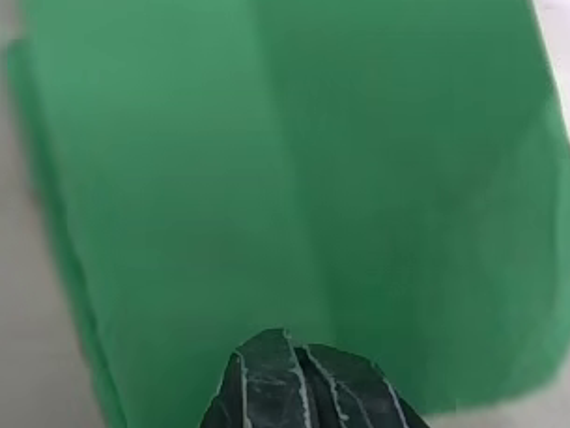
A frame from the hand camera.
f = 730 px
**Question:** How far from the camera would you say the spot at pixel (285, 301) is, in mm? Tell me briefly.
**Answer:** The depth is 106 mm.

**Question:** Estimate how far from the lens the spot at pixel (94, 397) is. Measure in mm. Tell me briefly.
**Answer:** I'd estimate 82 mm.

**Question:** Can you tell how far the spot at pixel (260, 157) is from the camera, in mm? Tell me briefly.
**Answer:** Close to 117 mm.

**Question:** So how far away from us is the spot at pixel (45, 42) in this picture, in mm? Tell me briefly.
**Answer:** Estimated at 112 mm.

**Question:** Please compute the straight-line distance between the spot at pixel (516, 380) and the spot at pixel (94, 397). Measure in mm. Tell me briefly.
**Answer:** About 67 mm apart.

